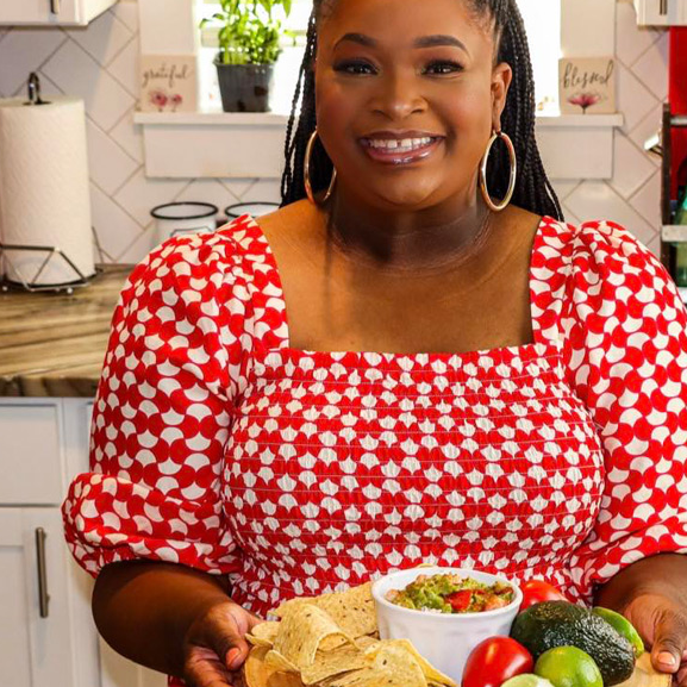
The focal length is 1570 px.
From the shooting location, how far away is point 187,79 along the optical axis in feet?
9.40

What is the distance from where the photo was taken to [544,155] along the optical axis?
2845mm

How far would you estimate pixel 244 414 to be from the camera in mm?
1412

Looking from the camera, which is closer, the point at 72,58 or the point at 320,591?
the point at 320,591

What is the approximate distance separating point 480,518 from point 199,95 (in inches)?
65.1

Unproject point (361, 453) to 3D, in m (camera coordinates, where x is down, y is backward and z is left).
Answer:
(0.10, -1.38, -0.02)

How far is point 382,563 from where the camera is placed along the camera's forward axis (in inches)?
55.2

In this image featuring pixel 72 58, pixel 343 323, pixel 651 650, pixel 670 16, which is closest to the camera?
pixel 651 650

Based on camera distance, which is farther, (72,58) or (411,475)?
(72,58)

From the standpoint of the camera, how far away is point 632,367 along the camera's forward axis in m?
1.41

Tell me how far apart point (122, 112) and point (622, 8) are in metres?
0.92

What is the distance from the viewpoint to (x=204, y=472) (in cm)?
143

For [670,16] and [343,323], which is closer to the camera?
[343,323]

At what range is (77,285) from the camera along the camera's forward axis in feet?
9.16

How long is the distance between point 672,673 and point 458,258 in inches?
18.7

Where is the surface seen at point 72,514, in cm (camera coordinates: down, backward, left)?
(16, -145, 25)

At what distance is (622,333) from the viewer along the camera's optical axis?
142 cm

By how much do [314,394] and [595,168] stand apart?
155 centimetres

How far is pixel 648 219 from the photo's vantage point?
2.86 metres

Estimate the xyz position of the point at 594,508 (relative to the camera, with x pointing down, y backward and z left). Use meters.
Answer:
(0.15, -1.41, -0.23)

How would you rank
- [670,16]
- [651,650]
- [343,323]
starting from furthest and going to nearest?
[670,16] > [343,323] > [651,650]

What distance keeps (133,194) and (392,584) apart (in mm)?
1767

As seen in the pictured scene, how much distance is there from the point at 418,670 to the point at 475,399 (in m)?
0.32
